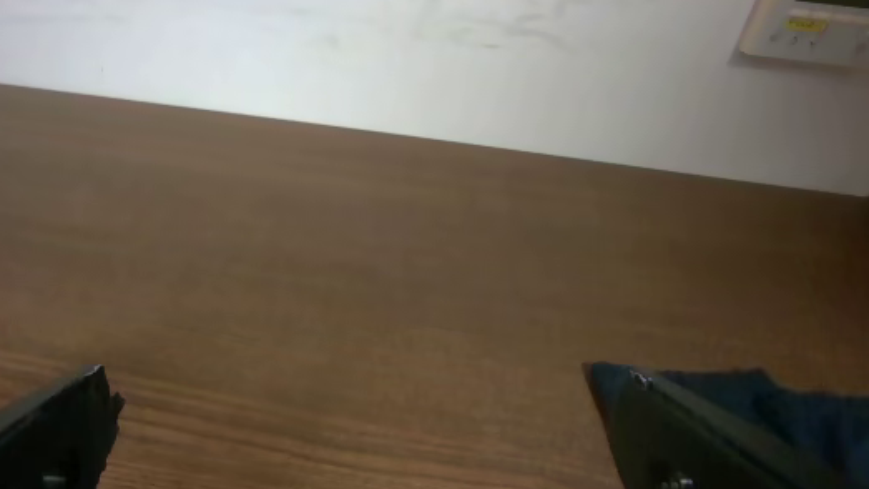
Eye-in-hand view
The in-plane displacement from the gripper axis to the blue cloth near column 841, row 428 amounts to 259 millimetres right and 164 millimetres down.
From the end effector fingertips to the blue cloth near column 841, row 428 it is 338 millimetres.
